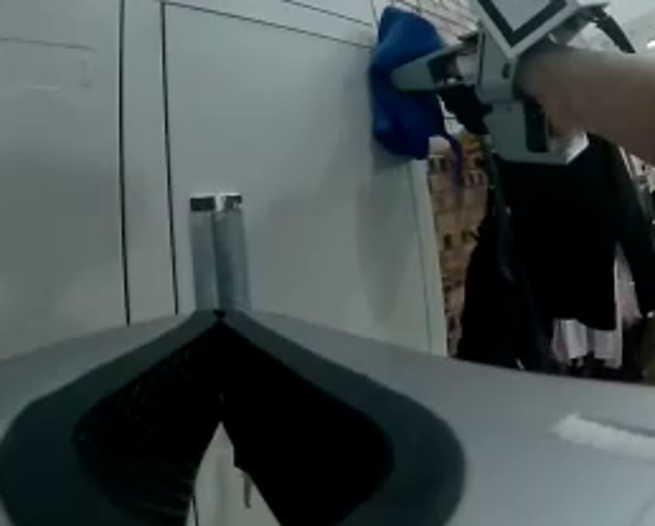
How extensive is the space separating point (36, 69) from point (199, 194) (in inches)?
5.33

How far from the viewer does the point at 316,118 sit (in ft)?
1.038

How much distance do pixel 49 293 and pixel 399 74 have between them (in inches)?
13.33

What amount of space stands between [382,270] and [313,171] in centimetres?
11.5

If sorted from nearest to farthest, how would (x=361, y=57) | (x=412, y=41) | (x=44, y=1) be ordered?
1. (x=44, y=1)
2. (x=412, y=41)
3. (x=361, y=57)

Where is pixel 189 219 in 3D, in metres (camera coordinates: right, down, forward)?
(-0.090, -0.026, 0.243)

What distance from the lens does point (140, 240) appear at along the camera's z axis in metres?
0.222

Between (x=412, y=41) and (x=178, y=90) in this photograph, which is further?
(x=412, y=41)

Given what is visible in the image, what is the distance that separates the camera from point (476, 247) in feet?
3.452

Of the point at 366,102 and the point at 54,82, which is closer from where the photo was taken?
the point at 54,82

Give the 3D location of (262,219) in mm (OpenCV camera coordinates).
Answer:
(-47, -31, 282)

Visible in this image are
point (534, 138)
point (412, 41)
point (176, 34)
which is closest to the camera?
point (176, 34)

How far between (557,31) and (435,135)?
153 millimetres

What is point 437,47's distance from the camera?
32.8 cm

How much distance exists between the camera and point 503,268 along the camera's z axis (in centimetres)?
98.2

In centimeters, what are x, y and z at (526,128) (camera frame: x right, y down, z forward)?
(16.2, -9.5, 28.9)

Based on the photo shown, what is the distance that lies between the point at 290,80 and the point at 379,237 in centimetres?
16.5

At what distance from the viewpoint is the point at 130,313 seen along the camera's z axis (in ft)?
0.723

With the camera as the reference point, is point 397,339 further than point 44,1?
Yes

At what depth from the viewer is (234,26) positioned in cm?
25.8

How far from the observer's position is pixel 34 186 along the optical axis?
0.174 m

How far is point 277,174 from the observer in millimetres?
290

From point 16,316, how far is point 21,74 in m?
0.145
